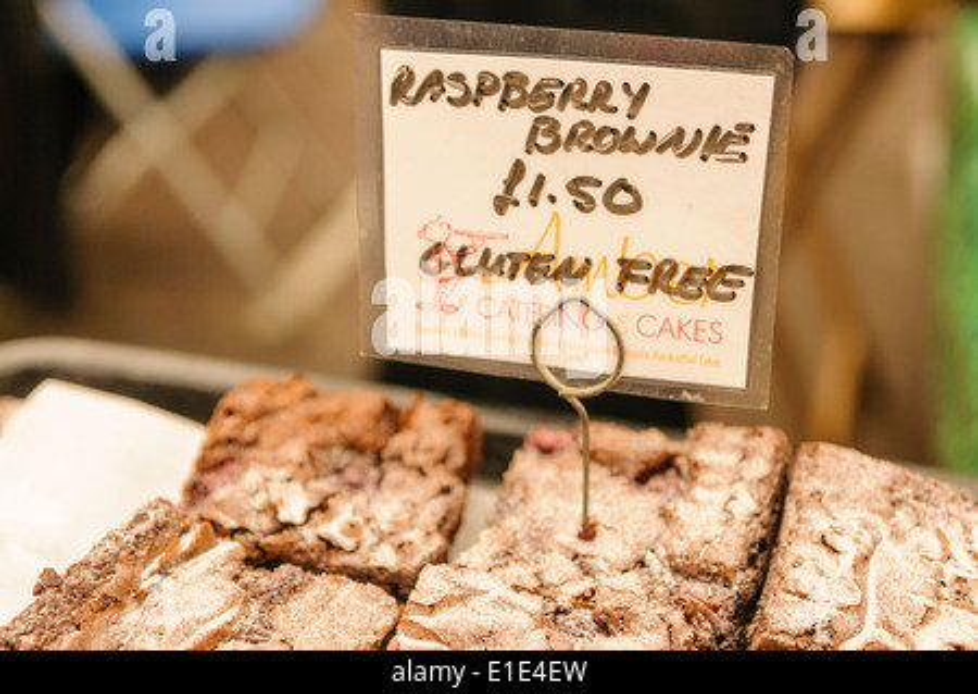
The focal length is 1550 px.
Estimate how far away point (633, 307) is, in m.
0.341
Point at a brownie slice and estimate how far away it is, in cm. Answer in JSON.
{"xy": [633, 549], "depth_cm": 34.8}
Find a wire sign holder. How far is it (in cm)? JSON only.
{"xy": [577, 397], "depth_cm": 35.0}
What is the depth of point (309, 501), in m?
0.363
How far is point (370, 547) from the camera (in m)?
0.354
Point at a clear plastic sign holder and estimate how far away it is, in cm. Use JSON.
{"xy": [496, 199], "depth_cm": 34.2}
